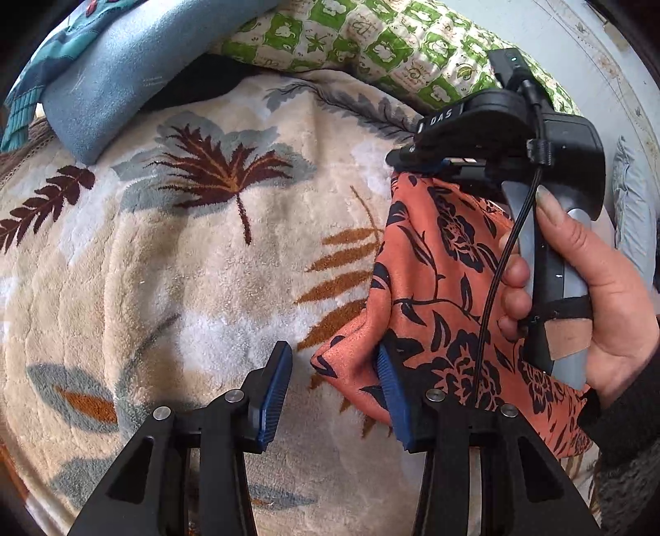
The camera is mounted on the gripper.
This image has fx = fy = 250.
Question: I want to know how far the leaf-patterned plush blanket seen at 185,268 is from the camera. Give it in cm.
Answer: The leaf-patterned plush blanket seen at 185,268 sits about 12.8 cm away.

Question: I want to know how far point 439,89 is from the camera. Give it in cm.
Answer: Point 439,89 sits about 21.5 cm away.

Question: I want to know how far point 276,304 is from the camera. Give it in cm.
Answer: Point 276,304 sits about 14.1 cm away.

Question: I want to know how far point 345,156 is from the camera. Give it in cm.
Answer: Point 345,156 sits about 21.8 cm away.

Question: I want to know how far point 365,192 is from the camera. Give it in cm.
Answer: Point 365,192 sits about 20.7 cm away.

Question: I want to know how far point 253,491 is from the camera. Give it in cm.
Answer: Point 253,491 sits about 9.3 cm away.

